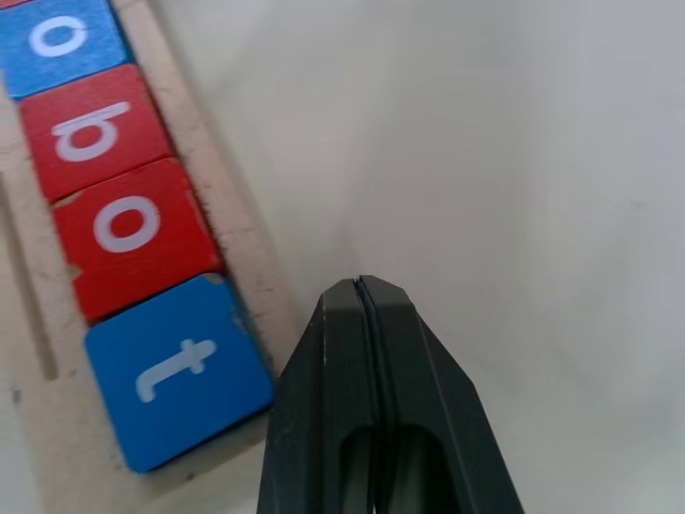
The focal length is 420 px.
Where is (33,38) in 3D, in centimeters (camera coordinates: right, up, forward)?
(-8.1, 5.9, 11.3)

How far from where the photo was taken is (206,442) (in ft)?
0.28

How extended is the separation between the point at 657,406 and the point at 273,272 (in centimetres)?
9.9

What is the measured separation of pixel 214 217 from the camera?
10.5cm

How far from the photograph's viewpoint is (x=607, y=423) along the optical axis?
3.96 inches

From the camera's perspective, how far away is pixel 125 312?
0.09 m

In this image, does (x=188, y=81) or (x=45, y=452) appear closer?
(x=45, y=452)

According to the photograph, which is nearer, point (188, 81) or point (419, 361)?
point (419, 361)

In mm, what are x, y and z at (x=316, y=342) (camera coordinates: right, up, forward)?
(-3, -14, 72)

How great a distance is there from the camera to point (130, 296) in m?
0.09

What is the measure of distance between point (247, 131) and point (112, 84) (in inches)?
1.42

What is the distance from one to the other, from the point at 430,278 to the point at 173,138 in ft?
0.25

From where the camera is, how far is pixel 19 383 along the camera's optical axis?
0.09m

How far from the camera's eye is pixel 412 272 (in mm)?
111

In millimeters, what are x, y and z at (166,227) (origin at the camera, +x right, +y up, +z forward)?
(-39, 7, 98)

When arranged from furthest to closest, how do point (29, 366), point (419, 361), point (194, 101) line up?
point (194, 101) → point (29, 366) → point (419, 361)

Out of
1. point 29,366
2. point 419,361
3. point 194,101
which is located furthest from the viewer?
point 194,101

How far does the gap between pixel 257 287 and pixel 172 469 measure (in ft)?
0.14

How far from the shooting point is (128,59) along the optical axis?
4.47 inches

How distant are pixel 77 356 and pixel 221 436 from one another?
0.04 m

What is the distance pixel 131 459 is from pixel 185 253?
0.04 meters

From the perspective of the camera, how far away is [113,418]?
0.08m

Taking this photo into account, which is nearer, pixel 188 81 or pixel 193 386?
pixel 193 386
